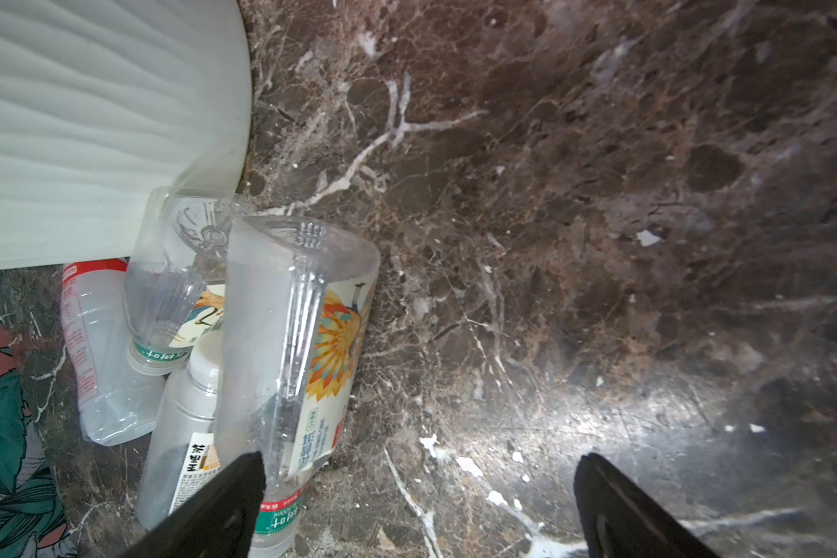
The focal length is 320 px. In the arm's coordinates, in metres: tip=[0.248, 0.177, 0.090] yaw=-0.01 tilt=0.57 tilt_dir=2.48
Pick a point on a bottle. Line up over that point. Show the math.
Bottle: pixel (119, 395)
Where the gripper would land: (491, 367)
Gap right in the image ~ -0.271 m
Gap up in the image ~ -0.050 m
Image right, in the arm's axes = (cos(yaw), sin(yaw)) = (cos(-0.01), sin(-0.01)) = (1.000, -0.010)
Image up, in the arm's axes = (-sin(yaw), cos(yaw)) = (0.010, 1.000)
Move = gap right * image right + gap up * image up = -0.271 * (1.000, -0.010) + (-0.050) * (0.010, 1.000) = (-0.272, -0.047) m
Goal = tip + move = (0.248, 0.177) + (-0.272, -0.047) = (-0.024, 0.130) m
Distance to move = sqrt((-0.272)**2 + (-0.047)**2) = 0.276 m
Lined up already (within 0.02 m)? 0.276 >= 0.02, so no
